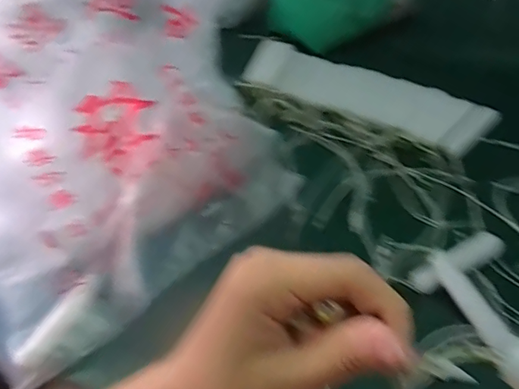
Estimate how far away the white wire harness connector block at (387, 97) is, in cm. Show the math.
Endpoints: (253, 52), (484, 134)
True span ≈ 30.2 cm
Apparent span = √((484 - 253)² + (134 - 52)²) = 245 px
Focal length ≈ 470 px
Depth = focal length × true span / apparent span = 470 × 30.2 / 245 = 57.9 cm
